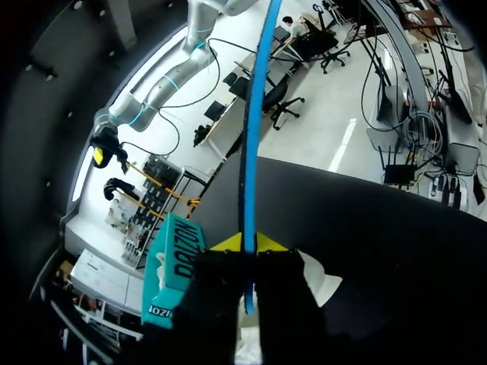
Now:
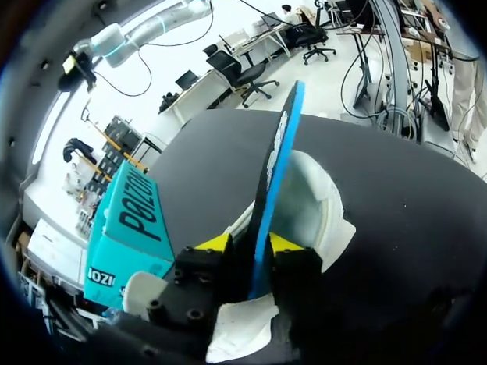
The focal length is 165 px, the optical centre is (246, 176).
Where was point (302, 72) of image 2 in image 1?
[323, 82]
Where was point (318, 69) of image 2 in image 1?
[338, 76]
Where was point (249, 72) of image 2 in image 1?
[273, 94]
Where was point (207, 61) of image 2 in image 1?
[230, 90]
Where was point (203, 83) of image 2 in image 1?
[231, 112]
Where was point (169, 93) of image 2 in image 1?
[201, 127]
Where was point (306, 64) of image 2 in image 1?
[325, 73]
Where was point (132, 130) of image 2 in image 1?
[170, 166]
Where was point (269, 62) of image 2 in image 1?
[290, 77]
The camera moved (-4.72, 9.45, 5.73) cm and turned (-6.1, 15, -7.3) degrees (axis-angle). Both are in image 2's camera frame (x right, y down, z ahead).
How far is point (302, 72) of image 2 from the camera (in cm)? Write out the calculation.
Match in image 1: (323, 82)
Lens distortion: too large to triangulate
Depth by eye: about 210.6 cm
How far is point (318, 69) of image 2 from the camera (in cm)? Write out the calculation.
Match in image 1: (338, 76)
Lens distortion: too large to triangulate
Depth by eye: about 191.3 cm
